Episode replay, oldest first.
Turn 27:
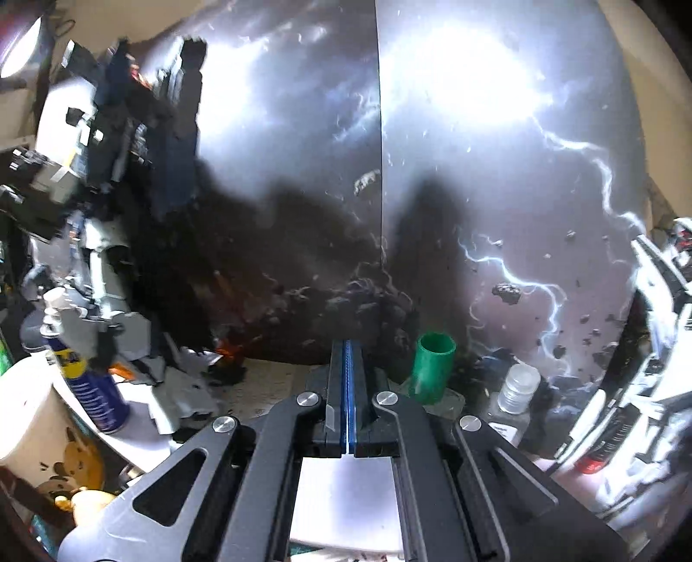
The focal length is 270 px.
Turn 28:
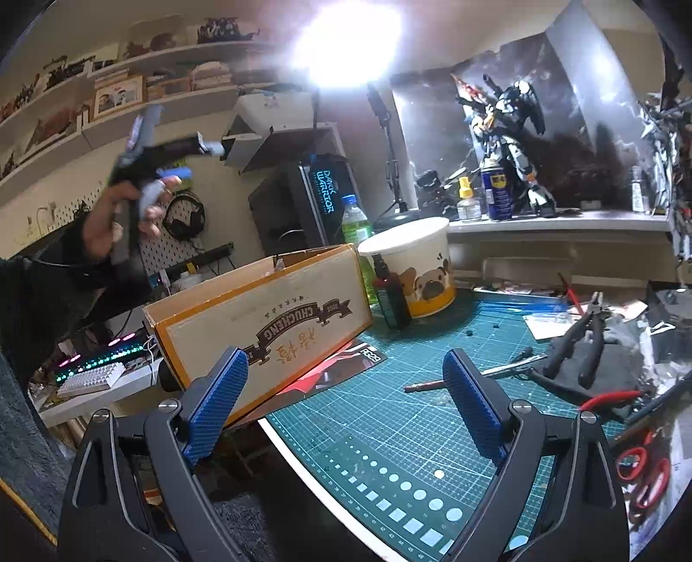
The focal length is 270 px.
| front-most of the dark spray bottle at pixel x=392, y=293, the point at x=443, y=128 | the dark spray bottle at pixel x=392, y=293 |
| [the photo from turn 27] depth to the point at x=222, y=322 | 0.185 meters |
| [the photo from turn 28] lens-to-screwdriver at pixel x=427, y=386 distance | 0.278 meters |
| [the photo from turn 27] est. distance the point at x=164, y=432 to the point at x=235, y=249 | 0.128 meters |
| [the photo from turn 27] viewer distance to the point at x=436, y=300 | 0.149 meters |
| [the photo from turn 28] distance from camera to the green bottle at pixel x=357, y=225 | 0.556 meters |
